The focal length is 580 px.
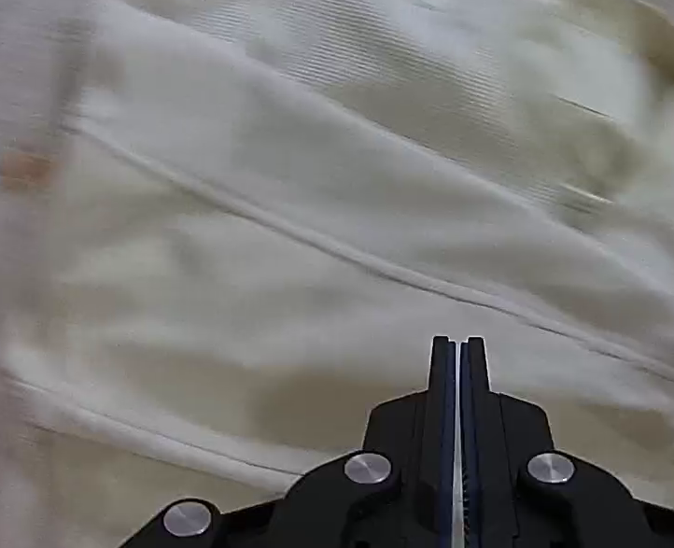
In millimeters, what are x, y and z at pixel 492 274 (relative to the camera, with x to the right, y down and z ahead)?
(83, 1, 300)

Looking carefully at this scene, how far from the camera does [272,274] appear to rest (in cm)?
29.3

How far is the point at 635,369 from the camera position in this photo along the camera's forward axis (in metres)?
0.303

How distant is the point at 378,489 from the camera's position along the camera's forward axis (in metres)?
0.079

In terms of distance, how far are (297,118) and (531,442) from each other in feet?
0.793

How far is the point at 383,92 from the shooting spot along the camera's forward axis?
299mm

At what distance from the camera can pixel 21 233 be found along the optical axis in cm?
28.2

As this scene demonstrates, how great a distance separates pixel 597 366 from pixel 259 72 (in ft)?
0.827

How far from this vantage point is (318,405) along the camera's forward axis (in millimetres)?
290

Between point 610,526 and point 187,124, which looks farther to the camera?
point 187,124

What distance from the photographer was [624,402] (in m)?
0.302

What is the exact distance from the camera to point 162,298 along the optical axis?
0.287 meters

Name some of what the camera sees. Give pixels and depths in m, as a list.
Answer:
- cream garment (315,190): 0.296 m

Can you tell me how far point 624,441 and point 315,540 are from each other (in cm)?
29.3

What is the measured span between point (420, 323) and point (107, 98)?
211 mm

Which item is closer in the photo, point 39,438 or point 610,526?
point 610,526

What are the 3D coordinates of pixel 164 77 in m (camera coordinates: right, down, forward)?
(-0.098, -0.104, 0.293)
